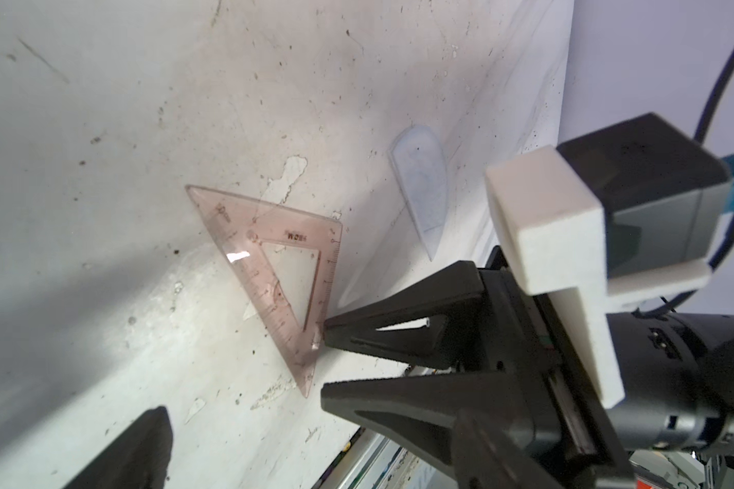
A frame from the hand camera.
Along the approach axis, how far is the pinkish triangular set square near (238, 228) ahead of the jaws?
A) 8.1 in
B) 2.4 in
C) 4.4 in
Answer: B
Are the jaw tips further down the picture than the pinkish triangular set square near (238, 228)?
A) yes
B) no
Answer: A
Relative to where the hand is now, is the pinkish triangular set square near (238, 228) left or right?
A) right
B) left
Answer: B
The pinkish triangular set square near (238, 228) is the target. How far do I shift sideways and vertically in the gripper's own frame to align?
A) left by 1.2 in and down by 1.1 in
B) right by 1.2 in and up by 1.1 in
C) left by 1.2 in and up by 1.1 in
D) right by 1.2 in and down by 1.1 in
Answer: C
